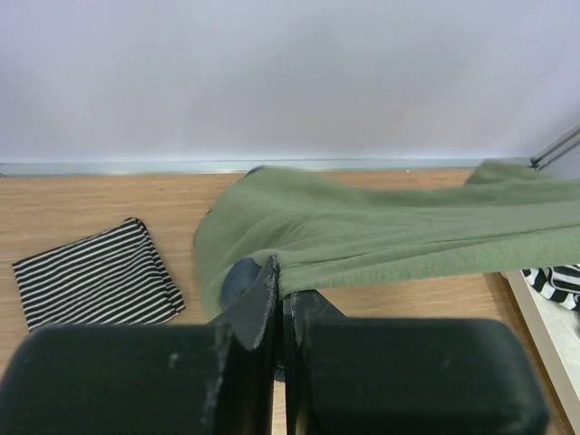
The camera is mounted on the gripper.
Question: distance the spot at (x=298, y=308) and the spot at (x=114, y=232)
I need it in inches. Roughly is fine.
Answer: 22 inches

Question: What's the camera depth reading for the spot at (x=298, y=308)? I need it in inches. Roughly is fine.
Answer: 3 inches

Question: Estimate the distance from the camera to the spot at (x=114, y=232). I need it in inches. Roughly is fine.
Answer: 22 inches

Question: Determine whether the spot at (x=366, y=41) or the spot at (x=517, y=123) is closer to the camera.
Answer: the spot at (x=366, y=41)

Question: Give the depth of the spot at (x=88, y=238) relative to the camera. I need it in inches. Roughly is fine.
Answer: 22 inches

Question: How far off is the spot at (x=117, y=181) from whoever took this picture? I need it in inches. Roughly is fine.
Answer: 24 inches

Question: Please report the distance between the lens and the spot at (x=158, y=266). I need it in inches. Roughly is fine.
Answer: 22 inches

